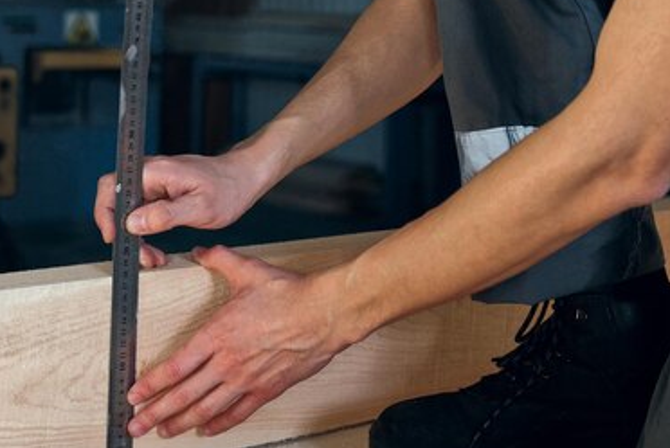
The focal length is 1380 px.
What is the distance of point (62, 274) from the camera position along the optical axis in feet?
4.46

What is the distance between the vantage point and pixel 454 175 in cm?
433

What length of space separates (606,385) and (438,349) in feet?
0.87

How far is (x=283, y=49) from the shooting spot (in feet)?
13.9

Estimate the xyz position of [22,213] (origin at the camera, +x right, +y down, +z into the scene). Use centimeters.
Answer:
(-77, -3, 345)

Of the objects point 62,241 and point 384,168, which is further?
point 384,168

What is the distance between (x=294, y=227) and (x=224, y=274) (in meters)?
2.81

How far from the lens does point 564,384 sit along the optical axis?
1427 millimetres

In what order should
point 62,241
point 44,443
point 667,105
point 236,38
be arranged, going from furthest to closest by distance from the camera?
point 236,38 > point 62,241 > point 44,443 > point 667,105

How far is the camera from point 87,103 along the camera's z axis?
355 centimetres

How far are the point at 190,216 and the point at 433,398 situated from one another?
32cm

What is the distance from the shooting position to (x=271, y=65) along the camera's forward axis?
422 cm

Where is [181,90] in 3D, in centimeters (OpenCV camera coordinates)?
(-45, -39, 406)

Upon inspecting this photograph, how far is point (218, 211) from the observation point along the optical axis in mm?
1448

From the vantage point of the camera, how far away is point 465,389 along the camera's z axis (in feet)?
4.80

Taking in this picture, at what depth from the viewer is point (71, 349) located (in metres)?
1.33

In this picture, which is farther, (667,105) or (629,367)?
(629,367)

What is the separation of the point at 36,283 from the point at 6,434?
15 cm

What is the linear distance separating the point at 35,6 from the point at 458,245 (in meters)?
2.41

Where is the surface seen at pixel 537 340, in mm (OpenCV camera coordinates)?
(216, 125, 1468)

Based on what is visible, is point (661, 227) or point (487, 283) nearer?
point (487, 283)

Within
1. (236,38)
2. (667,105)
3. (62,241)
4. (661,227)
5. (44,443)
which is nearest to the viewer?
(667,105)

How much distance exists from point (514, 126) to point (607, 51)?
1.02ft
